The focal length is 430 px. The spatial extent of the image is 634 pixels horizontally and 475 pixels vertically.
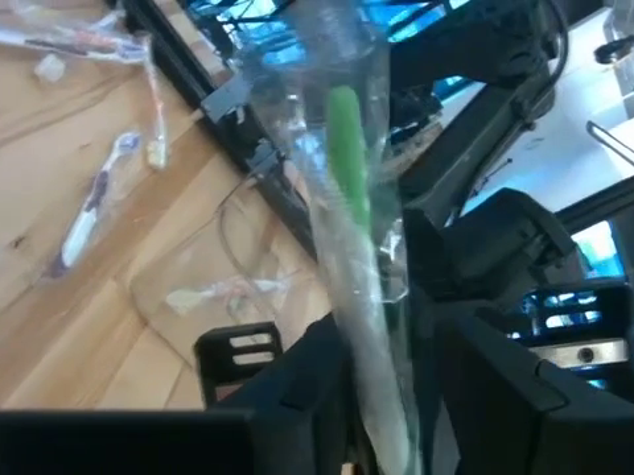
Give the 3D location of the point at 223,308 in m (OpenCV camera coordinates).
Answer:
(-0.091, 0.070, 0.437)

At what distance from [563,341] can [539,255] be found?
79mm

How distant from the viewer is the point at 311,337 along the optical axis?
0.271ft

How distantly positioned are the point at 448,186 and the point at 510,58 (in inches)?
4.72

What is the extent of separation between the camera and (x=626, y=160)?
11.690 feet

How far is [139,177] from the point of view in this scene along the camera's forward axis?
0.426 meters

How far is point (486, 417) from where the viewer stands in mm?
71

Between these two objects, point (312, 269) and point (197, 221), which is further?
point (312, 269)

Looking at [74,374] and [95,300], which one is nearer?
[74,374]

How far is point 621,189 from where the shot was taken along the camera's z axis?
1.833 ft

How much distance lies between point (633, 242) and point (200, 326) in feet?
15.992

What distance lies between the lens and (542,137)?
3859 millimetres

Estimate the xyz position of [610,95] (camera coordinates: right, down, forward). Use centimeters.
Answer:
(267.1, -129.6, 361.7)

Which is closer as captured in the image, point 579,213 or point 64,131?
point 64,131

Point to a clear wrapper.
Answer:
(357,224)

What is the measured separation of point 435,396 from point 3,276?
0.275 m

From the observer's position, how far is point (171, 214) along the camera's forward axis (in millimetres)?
438

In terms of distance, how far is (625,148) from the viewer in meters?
3.537
